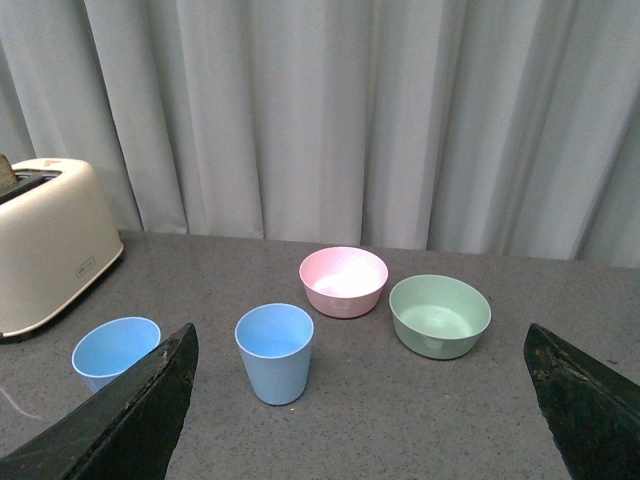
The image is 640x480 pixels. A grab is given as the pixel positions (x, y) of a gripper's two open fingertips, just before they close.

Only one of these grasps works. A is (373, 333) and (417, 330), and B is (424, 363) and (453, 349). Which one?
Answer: A

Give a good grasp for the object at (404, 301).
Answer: [[456, 329], [502, 326]]

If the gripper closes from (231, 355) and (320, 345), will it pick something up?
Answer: Yes

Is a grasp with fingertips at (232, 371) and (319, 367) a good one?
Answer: Yes

